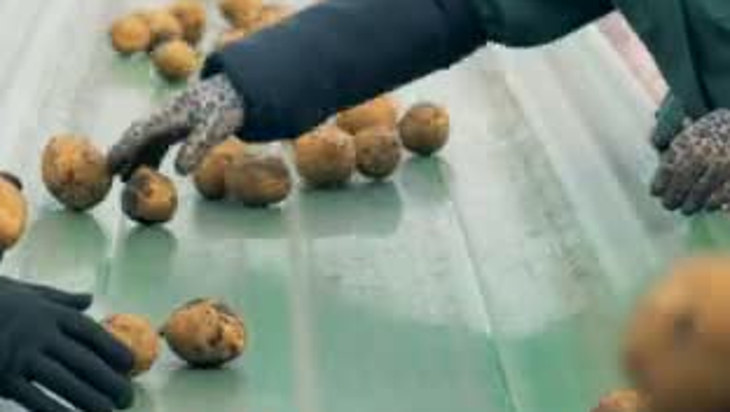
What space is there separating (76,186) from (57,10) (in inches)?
53.0

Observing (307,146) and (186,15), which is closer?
(307,146)

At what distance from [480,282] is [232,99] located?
1.55ft

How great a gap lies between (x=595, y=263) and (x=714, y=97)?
35 cm

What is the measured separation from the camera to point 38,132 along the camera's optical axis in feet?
9.77

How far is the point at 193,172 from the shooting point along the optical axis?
2.59 metres

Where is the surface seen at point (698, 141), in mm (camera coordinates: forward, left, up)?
(2146, -415, 80)

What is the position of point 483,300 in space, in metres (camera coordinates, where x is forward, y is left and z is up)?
(2.35, -0.16, -0.13)

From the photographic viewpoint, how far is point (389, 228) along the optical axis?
8.66ft

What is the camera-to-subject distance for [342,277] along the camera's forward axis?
2.43 metres

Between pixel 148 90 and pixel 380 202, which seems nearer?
pixel 380 202

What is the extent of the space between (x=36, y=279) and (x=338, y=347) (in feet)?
1.51

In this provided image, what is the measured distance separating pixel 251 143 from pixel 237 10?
3.49ft

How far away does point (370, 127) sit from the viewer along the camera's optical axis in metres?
2.88

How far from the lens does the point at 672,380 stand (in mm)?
759

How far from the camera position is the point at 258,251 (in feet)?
8.30

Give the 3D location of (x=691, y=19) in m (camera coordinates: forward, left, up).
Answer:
(2.50, -0.47, 0.27)

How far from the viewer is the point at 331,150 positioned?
8.99 feet

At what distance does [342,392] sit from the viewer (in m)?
2.09

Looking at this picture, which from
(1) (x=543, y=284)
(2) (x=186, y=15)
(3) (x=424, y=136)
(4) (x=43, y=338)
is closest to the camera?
(4) (x=43, y=338)

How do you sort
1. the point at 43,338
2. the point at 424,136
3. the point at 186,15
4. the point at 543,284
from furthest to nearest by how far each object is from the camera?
1. the point at 186,15
2. the point at 424,136
3. the point at 543,284
4. the point at 43,338

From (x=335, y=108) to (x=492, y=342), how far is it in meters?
0.59

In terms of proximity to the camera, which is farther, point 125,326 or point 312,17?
point 312,17
